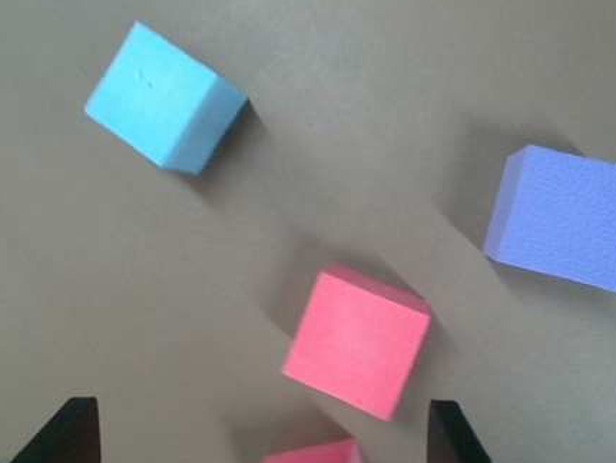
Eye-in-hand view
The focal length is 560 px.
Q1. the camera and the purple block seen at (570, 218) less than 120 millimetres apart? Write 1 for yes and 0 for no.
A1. 0

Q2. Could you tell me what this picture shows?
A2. Several colourful blocks lie spread out on a plain grey-brown surface, with two dark gripper tips at the bottom edge.

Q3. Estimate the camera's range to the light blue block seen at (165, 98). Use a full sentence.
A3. The light blue block seen at (165, 98) appears at a camera distance of 310 millimetres.

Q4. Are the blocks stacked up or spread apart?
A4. Spread apart

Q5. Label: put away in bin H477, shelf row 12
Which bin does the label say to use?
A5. The label says to use bin H477.

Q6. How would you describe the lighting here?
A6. Soft and somewhat dim, with gentle shadows

